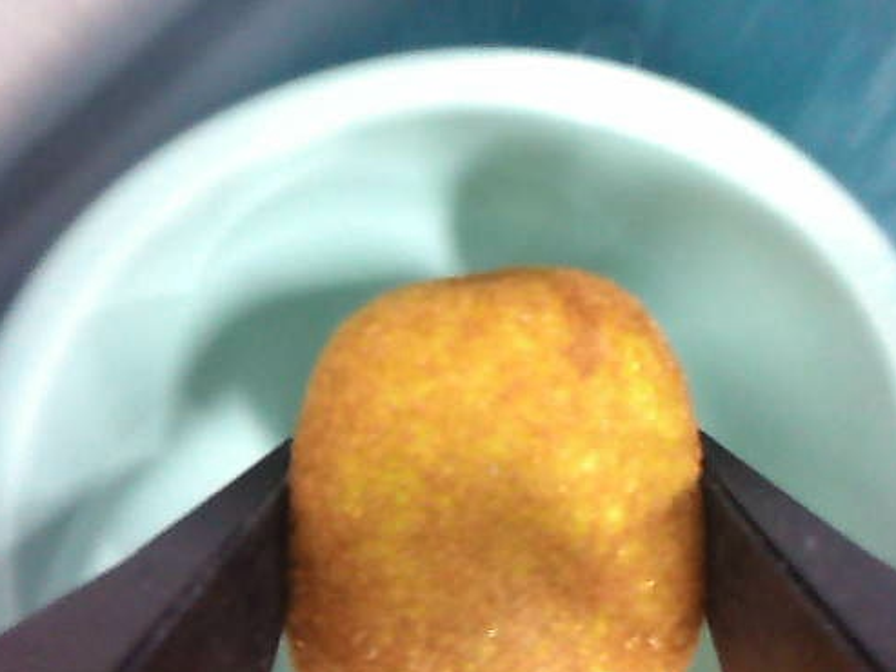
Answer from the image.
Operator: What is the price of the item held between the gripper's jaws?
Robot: The price of the item cannot be determined from the photo.
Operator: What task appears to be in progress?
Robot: The gripper appears to be placing a rounded orange-brown item into a pale round container or lifting it out.
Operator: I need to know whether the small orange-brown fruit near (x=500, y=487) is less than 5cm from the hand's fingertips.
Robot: yes
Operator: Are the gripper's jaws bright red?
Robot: No, they are dark.
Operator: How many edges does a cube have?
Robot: Twelve edges.
